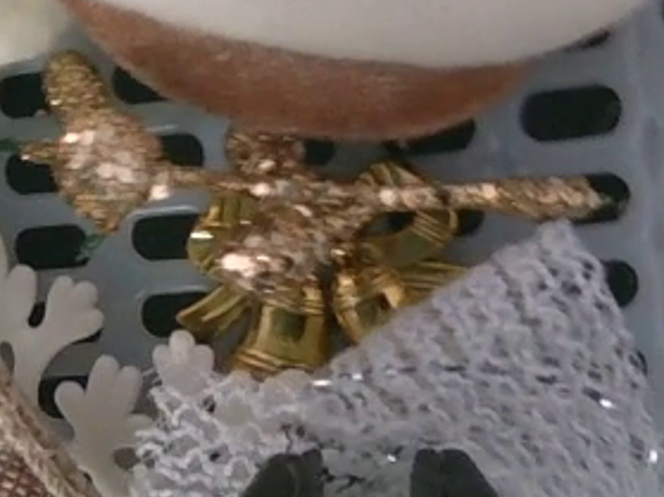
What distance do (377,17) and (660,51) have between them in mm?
34

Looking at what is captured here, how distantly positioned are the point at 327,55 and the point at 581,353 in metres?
0.04

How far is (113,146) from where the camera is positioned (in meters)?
0.10

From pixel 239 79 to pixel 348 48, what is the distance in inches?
0.46

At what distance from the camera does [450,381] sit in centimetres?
9.6

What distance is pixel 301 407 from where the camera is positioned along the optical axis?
0.10 metres

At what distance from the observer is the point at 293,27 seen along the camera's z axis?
3.27 inches

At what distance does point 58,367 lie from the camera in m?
0.12

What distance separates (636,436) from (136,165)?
0.06 meters

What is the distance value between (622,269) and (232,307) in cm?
4.4

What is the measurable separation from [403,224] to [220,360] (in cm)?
2.6

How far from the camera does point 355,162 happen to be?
0.10 metres

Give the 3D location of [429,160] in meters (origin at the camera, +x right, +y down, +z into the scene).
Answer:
(0.011, -0.010, 0.104)

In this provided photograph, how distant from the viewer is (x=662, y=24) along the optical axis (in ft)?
0.32

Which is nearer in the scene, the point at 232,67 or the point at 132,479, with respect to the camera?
the point at 232,67

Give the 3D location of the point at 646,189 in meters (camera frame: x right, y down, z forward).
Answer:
(0.034, -0.006, 0.100)

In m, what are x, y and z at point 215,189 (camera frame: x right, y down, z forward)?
(-0.013, -0.007, 0.101)

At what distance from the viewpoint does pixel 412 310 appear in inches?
3.80

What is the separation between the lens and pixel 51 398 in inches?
4.73
